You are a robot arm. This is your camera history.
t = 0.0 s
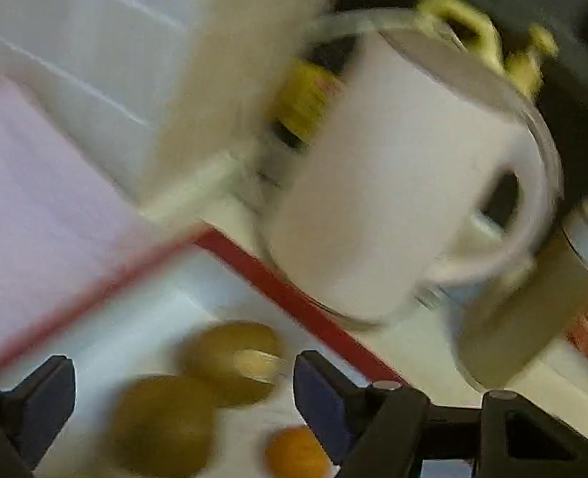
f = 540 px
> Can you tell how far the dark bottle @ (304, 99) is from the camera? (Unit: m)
0.560 meters
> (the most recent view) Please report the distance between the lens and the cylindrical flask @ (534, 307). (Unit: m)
0.449 meters
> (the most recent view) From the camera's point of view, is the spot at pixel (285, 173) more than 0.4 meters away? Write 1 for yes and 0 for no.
1
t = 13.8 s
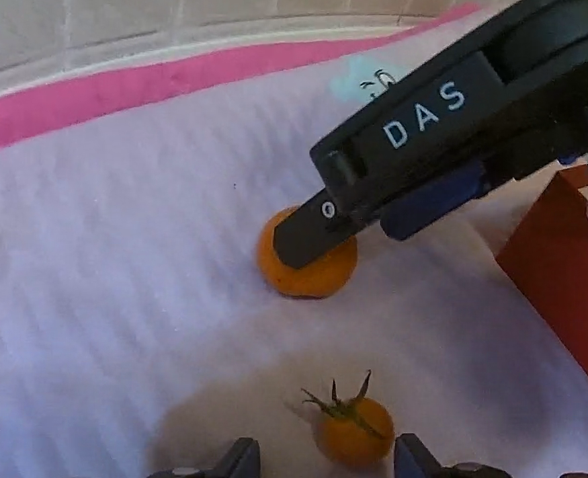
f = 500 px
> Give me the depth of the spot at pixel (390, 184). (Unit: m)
0.118 meters
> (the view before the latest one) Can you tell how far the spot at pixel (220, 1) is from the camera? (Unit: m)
0.317 meters
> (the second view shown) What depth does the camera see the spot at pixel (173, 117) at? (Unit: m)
0.268 meters
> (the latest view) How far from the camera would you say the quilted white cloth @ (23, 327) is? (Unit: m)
0.170 meters
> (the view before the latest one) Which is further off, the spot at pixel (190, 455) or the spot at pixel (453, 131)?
the spot at pixel (453, 131)
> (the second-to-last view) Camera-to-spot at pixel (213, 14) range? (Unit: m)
0.318 meters
